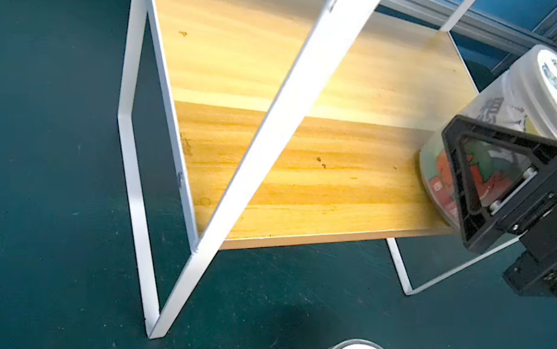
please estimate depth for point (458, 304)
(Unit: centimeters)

44.9 cm

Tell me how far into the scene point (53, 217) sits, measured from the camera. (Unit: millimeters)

317 mm

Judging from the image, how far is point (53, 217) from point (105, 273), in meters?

0.056 m

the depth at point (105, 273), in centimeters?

31.1 cm

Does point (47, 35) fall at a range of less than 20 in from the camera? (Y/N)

Y

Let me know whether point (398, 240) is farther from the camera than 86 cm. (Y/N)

N

